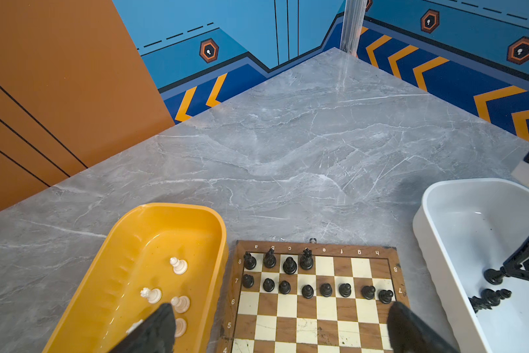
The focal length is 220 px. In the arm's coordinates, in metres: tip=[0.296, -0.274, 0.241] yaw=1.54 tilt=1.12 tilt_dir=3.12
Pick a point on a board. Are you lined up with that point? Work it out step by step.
Board: at (293, 341)
Where the gripper would land if lowered vertically: (285, 351)
Error right in the picture ≈ 0.009 m
Error up in the picture ≈ 0.008 m
Picture right, in the arm's axes = (cos(yaw), sin(yaw)) = (cos(1.54), sin(1.54)) = (0.031, 1.000)
Picture up, in the arm's axes = (-sin(yaw), cos(yaw)) = (-1.000, 0.031)
Move = error right × picture right + error up × picture up = 0.009 × (0.031, 1.000) + 0.008 × (-1.000, 0.031) = (-0.008, 0.009) m
Goal = tip + move = (0.296, -0.274) + (-0.008, 0.009) = (0.288, -0.265) m
Length of the move = √((-0.008)² + 0.009²) = 0.012 m
Lined up (within 0.02 m)? 0.012 < 0.02, so yes
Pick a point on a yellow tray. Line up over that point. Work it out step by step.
Yellow tray: at (162, 230)
Where the gripper would land if lowered vertically: (285, 351)
Error right in the picture ≈ -0.200 m
Error up in the picture ≈ 0.155 m
Picture right, in the arm's axes = (cos(yaw), sin(yaw)) = (cos(1.54), sin(1.54)) = (0.031, 1.000)
Picture up, in the arm's axes = (-sin(yaw), cos(yaw)) = (-1.000, 0.031)
Move = error right × picture right + error up × picture up = -0.200 × (0.031, 1.000) + 0.155 × (-1.000, 0.031) = (-0.161, -0.195) m
Goal = tip + move = (0.296, -0.274) + (-0.161, -0.195) = (0.135, -0.469) m
Length of the move = √((-0.161)² + (-0.195)²) = 0.253 m
Lined up already (within 0.02 m)? 0.253 ≥ 0.02, so no
